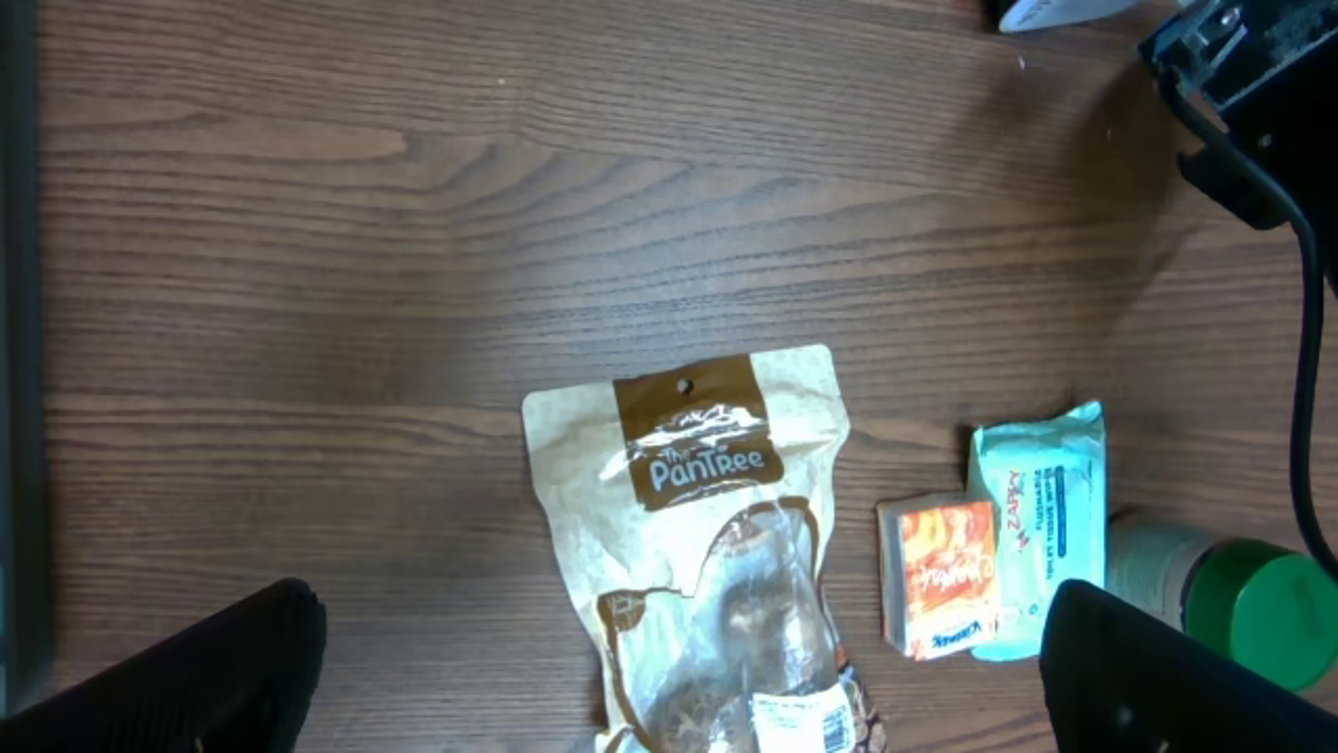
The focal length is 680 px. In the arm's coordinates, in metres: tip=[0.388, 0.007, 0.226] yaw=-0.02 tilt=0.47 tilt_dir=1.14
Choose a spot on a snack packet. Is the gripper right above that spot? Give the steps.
Snack packet: pixel (684, 452)
Spot straight below the gripper: (571, 438)
Error right in the picture ≈ 0.050 m
Error up in the picture ≈ -0.006 m
Picture right, in the arm's axes = (cos(yaw), sin(yaw)) = (cos(-0.02), sin(-0.02)) = (1.000, -0.020)
Picture up, in the arm's axes = (-sin(yaw), cos(yaw)) = (0.020, 1.000)
Move = error right × picture right + error up × picture up = 0.050 × (1.000, -0.020) + (-0.006) × (0.020, 1.000) = (0.050, -0.007) m
Goal = tip + move = (0.388, 0.007) + (0.050, -0.007) = (0.438, 0.000) m
Distance to move = √(0.050² + (-0.007)²) = 0.050 m
Lined up (within 0.02 m)? 0.050 ≥ 0.02, so no
